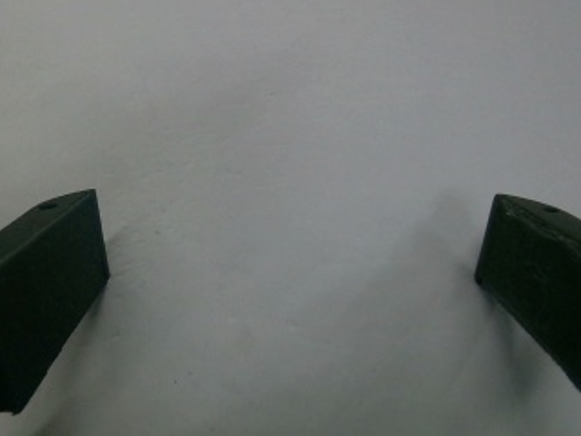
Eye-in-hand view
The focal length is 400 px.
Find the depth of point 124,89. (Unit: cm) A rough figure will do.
12 cm.
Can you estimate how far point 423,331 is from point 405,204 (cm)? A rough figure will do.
3 cm.
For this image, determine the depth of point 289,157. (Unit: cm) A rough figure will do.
11 cm.
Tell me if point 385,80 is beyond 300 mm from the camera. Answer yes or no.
No.
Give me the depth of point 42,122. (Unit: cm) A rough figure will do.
11 cm.
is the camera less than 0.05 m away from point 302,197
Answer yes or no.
No.
